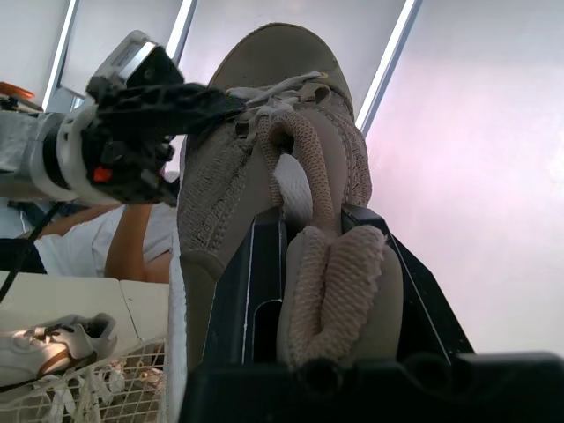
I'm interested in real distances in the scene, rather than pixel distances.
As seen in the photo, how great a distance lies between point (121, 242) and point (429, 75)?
923 millimetres

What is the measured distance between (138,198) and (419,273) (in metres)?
0.215

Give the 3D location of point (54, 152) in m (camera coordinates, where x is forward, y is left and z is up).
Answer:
(0.230, 0.152, 0.038)

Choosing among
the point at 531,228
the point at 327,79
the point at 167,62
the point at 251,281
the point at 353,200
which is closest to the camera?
the point at 251,281

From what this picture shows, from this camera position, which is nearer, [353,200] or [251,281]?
[251,281]

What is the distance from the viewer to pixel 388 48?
1019 mm

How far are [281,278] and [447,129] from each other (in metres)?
0.962

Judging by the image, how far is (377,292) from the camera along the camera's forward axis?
6.0cm

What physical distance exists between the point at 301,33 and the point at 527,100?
83.6 cm

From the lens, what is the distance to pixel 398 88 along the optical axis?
3.270ft

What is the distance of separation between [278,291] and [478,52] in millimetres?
1035

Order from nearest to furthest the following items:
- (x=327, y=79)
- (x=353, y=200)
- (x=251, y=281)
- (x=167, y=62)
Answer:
(x=251, y=281) → (x=353, y=200) → (x=327, y=79) → (x=167, y=62)

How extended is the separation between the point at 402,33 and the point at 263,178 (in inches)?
42.39

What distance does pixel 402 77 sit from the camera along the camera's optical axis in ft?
3.259

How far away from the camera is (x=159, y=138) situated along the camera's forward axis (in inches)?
7.54

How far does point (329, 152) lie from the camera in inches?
3.86

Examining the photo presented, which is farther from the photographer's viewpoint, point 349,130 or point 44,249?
point 44,249

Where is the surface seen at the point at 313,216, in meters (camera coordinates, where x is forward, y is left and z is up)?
(0.087, -0.008, -0.002)

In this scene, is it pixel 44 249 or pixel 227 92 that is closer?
pixel 227 92

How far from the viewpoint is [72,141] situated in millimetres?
224

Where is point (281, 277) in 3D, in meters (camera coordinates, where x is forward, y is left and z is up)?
(0.065, 0.000, -0.013)

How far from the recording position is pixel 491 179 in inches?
31.66

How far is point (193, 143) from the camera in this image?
0.171 metres
